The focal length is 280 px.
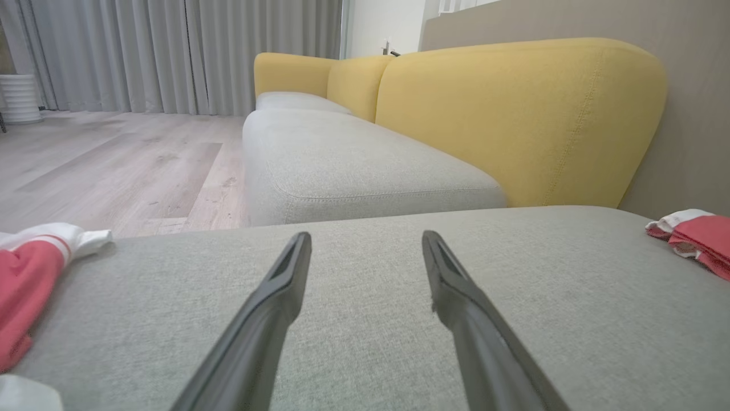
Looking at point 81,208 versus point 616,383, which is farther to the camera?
point 81,208

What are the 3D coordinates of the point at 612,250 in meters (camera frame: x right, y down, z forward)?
(0.288, 0.038, 0.315)

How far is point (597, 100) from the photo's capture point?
556 mm

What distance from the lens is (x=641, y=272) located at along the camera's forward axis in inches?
10.76

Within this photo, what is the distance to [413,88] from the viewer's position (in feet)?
3.839

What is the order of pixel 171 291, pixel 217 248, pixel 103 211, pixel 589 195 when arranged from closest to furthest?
pixel 171 291, pixel 217 248, pixel 589 195, pixel 103 211

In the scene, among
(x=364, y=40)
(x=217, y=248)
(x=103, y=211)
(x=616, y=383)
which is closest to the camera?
(x=616, y=383)

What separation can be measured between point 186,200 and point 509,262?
1.273m

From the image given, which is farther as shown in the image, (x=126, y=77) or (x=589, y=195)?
(x=126, y=77)

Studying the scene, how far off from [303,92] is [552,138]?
2.342m

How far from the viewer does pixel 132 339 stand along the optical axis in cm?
14.9

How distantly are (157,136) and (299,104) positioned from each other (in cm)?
121.1

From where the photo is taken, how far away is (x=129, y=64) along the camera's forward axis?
2650mm

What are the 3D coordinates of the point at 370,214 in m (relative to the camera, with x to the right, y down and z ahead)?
(0.010, -0.007, 0.519)

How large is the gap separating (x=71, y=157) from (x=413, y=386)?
2155 mm

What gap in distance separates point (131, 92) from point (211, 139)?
1557mm

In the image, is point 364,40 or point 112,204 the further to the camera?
point 364,40

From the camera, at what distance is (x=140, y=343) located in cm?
14.7

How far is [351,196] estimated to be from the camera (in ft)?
1.673

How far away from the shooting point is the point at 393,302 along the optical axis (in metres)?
0.196

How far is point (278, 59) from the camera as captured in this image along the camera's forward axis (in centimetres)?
241.7

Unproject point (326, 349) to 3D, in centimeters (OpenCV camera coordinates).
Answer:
(-2.2, 7.4, 15.6)

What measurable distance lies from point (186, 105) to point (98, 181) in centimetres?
215.1
